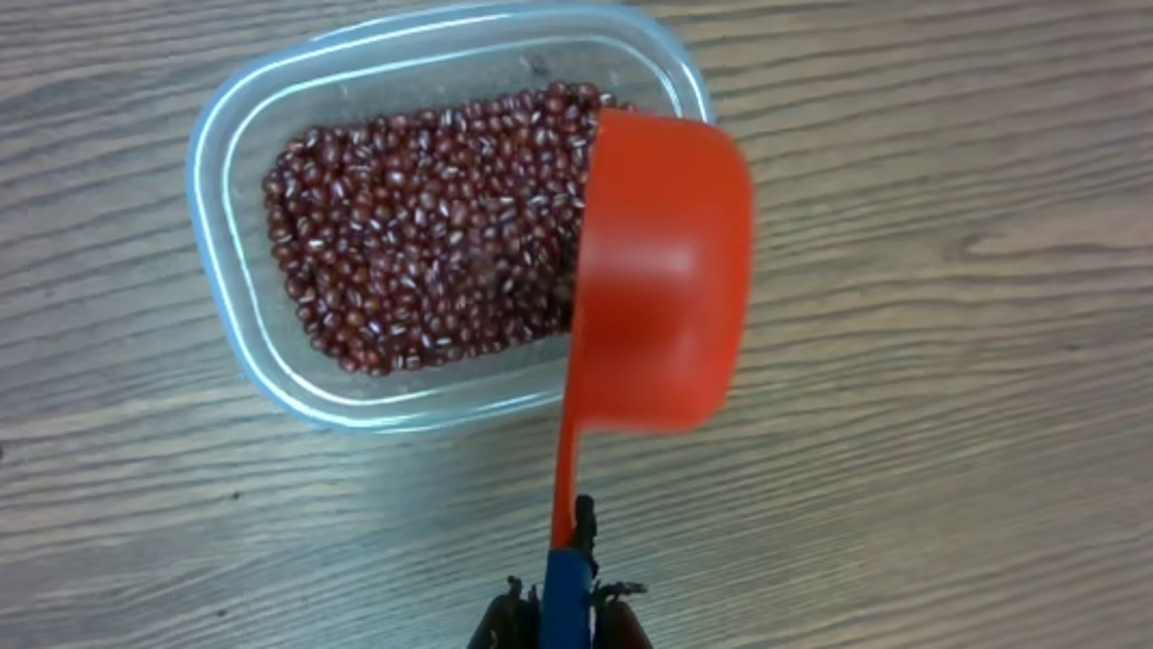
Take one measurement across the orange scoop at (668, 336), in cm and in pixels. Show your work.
True size ~ 2.9 cm
Edge pixels: (571, 327), (738, 344)
Size in the image = sqrt((738 - 571)**2 + (344 - 327)**2) = 168 px
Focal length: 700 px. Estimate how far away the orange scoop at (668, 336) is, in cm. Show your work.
Depth = focal length * true size / size in the image = 700 * 2.9 / 168 = 12.1 cm
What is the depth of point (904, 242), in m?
0.314
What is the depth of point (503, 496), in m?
0.300
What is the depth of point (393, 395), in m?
0.239
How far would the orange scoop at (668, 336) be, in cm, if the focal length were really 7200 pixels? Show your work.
Depth = focal length * true size / size in the image = 7200 * 2.9 / 168 = 124.3 cm
